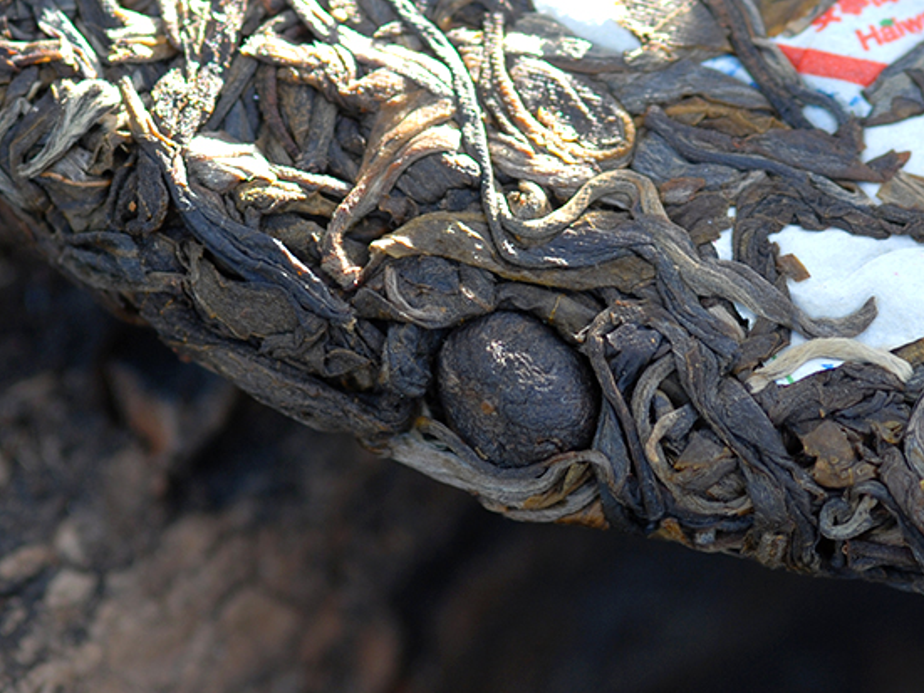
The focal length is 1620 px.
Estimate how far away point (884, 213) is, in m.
0.108
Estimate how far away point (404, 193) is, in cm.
10.7
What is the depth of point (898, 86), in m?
0.111
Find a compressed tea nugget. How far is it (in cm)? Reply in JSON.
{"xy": [517, 390], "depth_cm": 10.6}
